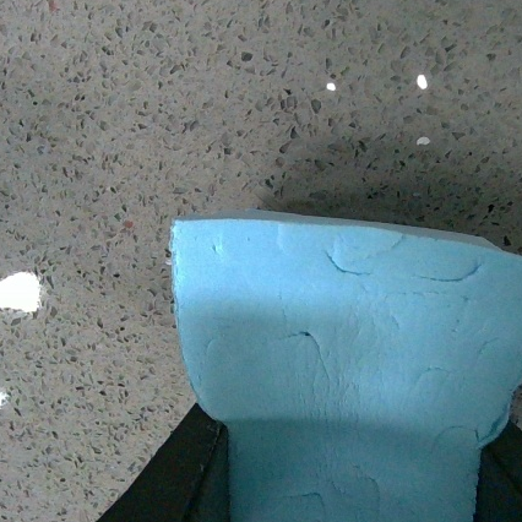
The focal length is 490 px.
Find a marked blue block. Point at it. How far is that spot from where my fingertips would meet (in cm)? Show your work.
Where the fingertips would meet: pixel (320, 381), depth ≈ 10.0 cm
Marked blue block: pixel (357, 351), depth ≈ 7.5 cm
Forward = object depth - fingertip depth = 7.5 - 10.0 = -2.5 cm
Right of the fingertips ≈ 0.4 cm
Down from the fingertips ≈ -1.0 cm
Straight-line distance = √(forward² + right² + down²) = √((-2.5)² + 0.4² + (-1.0)²) = 2.7 cm
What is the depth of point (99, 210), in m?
0.153
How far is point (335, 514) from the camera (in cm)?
8.1
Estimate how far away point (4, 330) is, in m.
0.167
